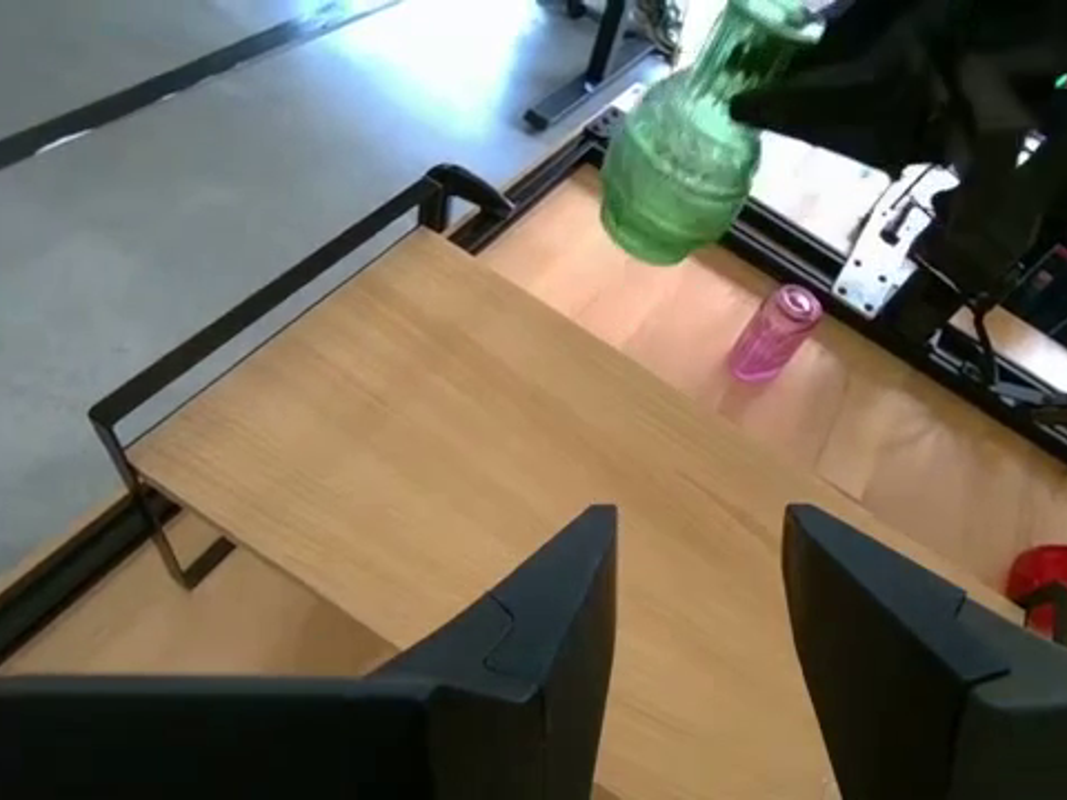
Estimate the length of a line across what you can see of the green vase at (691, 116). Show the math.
True size ~ 5.7 cm
Edges: (645, 96), (758, 147)
Size in the image = sqrt((758 - 645)**2 + (147 - 96)**2) = 124 px
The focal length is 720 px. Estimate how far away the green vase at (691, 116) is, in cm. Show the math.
Depth = focal length * true size / size in the image = 720 * 5.7 / 124 = 33.1 cm
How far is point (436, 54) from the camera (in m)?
2.186
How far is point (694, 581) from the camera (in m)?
0.339
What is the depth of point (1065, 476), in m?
0.693
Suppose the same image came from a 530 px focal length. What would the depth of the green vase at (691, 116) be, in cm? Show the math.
Depth = focal length * true size / size in the image = 530 * 5.7 / 124 = 24.4 cm
